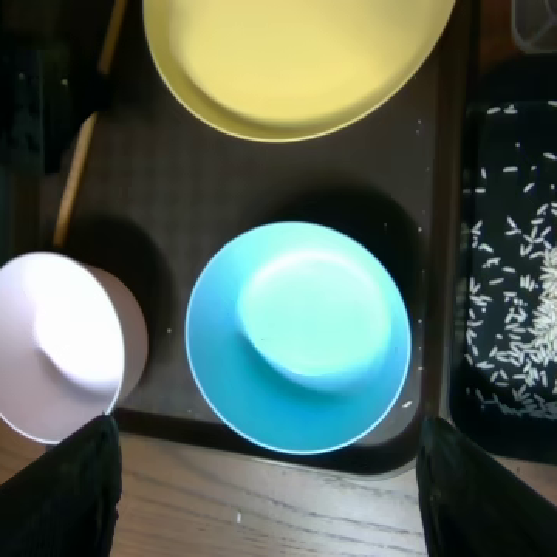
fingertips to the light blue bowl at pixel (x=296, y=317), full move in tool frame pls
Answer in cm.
1.8 to the right, 7.6 down, 19.0 forward
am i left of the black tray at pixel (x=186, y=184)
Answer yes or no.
no
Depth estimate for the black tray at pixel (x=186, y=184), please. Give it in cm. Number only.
32.5
